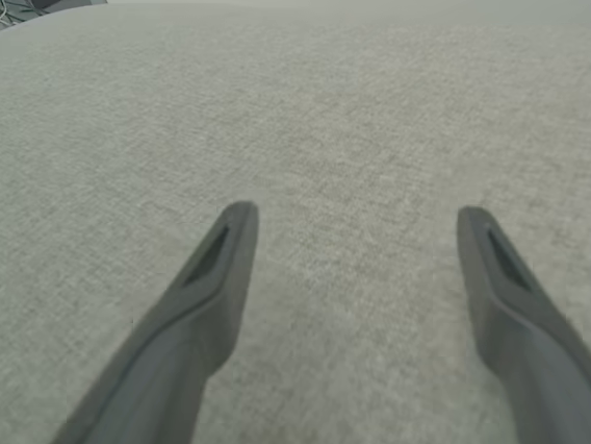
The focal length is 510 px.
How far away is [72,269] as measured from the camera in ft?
0.473

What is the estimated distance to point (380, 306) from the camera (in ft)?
0.351

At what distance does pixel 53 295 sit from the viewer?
0.453 ft

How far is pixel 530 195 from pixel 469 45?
11.1 cm

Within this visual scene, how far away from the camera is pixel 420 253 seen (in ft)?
0.379

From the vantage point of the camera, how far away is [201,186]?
0.524ft

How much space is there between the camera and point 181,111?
20.7 centimetres

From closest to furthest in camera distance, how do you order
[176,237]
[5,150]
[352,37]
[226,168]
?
[176,237], [226,168], [5,150], [352,37]

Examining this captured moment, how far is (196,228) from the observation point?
0.473 ft

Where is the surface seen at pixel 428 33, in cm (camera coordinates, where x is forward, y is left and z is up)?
(22.6, -6.1, 8.8)

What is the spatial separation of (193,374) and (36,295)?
8.0 centimetres

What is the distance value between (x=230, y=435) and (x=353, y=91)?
0.431ft

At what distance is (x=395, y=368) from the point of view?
9.6cm

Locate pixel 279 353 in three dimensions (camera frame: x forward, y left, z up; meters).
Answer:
(0.105, 0.003, -0.027)

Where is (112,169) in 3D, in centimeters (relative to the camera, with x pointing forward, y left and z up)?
(18.2, 6.2, 1.8)

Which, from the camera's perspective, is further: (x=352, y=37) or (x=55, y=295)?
(x=352, y=37)

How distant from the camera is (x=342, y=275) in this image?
117mm

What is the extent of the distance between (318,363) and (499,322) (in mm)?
38

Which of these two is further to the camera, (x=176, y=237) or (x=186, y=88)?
(x=186, y=88)

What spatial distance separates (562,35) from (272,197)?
0.492ft

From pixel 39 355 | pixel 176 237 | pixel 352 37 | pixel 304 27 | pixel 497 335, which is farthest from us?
pixel 304 27

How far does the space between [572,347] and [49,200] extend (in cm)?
16.4

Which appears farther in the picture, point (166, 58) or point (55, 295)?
point (166, 58)
